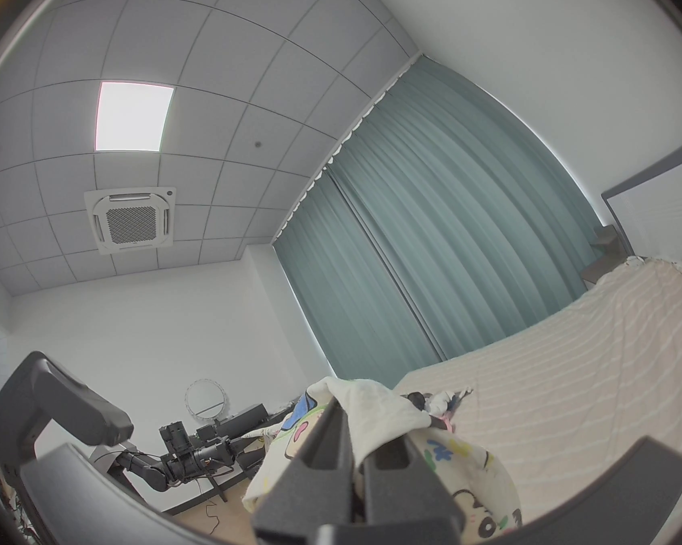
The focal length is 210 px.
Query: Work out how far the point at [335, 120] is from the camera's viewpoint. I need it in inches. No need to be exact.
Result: 77 in
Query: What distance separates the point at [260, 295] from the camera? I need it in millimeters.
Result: 2982 mm
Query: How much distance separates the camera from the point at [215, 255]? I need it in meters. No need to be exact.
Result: 2.94 m
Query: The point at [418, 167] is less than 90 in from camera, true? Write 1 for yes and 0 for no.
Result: 1
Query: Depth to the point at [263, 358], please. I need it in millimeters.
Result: 2677 mm
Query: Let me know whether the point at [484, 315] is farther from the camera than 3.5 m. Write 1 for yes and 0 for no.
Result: 0
